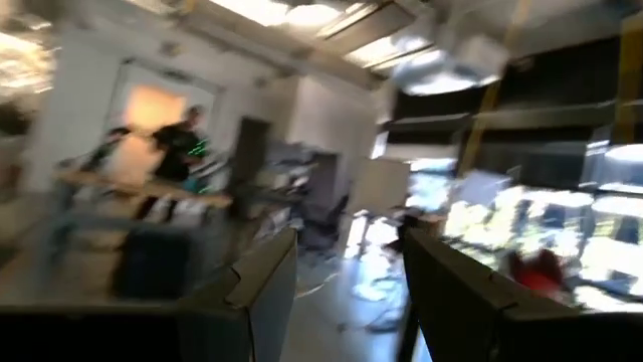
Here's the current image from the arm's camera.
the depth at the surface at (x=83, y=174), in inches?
92.8 inches
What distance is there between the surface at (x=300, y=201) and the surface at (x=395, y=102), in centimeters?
249.9 centimeters
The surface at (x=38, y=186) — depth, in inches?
138.5 inches
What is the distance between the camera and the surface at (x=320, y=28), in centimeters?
377.9 centimeters
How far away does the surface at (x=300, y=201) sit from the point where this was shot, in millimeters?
3173 millimeters
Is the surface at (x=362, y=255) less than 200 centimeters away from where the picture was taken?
no
